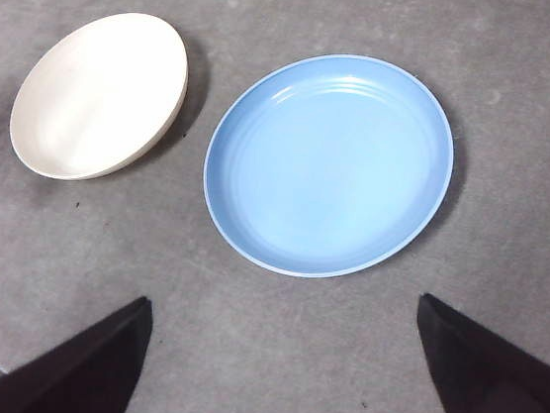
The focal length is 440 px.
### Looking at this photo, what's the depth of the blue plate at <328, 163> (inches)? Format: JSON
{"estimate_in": 14.6}

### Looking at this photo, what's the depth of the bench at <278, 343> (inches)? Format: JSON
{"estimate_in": 13.0}

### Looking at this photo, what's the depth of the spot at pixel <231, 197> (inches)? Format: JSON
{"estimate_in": 14.9}

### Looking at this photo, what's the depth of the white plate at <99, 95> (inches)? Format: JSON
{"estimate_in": 19.0}

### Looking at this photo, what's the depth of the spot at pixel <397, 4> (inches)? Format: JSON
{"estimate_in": 16.9}

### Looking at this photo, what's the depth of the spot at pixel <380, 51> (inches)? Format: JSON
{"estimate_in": 16.2}

